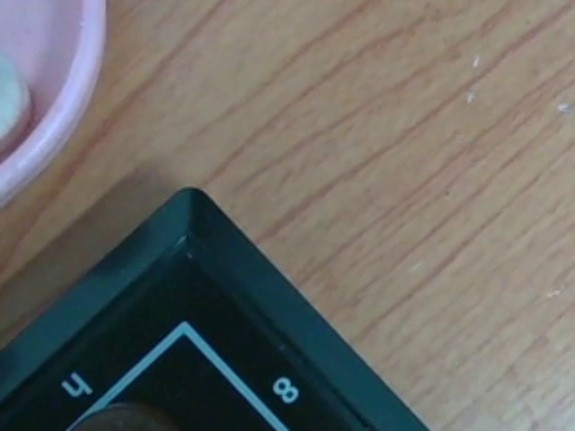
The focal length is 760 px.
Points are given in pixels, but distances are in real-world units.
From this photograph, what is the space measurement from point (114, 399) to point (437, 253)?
0.055 m

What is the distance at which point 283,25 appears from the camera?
12.8cm

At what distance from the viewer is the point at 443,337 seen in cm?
12.0

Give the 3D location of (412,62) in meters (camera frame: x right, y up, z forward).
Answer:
(0.021, 0.025, 0.127)

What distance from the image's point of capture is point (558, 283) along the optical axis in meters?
0.122

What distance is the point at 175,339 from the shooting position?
102 millimetres

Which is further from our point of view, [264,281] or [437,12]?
[437,12]

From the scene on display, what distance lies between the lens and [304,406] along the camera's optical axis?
101 mm

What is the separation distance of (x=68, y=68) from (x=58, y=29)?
1.2 cm

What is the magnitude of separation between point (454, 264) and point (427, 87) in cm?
3.0

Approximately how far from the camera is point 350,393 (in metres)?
0.102

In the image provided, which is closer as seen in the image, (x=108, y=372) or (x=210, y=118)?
(x=108, y=372)

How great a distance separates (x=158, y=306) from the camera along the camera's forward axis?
103mm

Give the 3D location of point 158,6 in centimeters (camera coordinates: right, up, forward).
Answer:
(-2.1, 3.4, 12.7)

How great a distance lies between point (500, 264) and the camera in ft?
0.400

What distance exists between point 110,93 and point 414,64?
0.164 feet

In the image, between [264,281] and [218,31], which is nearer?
[264,281]

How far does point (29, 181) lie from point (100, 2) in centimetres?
2.8

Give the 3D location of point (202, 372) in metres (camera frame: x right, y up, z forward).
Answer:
(-0.011, -0.021, 0.101)

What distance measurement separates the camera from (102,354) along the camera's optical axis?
0.333 ft
